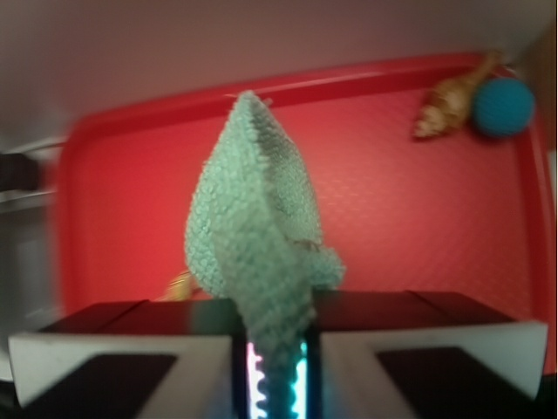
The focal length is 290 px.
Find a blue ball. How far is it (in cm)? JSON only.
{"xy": [504, 102], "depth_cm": 16.7}
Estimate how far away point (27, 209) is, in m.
0.273
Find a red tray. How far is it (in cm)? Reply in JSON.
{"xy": [450, 213], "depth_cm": 20.3}
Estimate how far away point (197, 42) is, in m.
0.177
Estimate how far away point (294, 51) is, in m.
0.189
